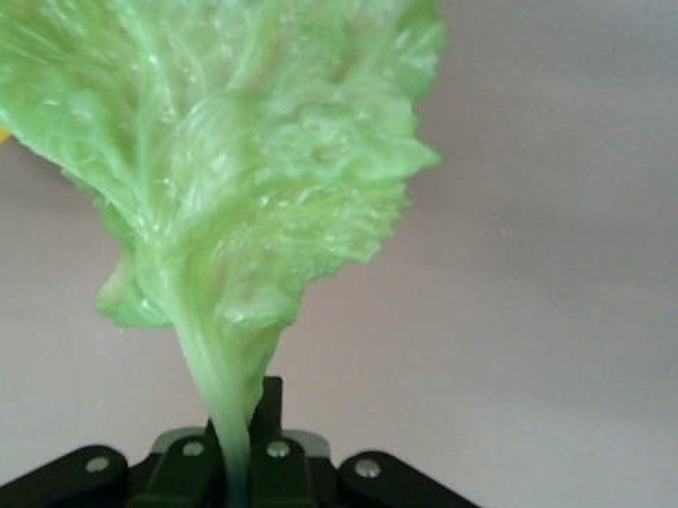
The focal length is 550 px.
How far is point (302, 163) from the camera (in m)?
0.139
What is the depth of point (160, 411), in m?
0.383
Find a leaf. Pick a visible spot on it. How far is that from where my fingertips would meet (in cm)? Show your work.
Where the fingertips would meet: pixel (254, 409), depth ≈ 16.4 cm
Leaf: pixel (211, 125), depth ≈ 13.5 cm
Ahead = object depth - fingertip depth = 13.5 - 16.4 = -2.9 cm
Right of the fingertips ≈ -0.9 cm
Down from the fingertips ≈ -8.1 cm
Straight-line distance = √(ahead² + right² + down²) = √((-2.9)² + (-0.9)² + (-8.1)²) = 8.7 cm
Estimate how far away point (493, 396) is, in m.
0.339
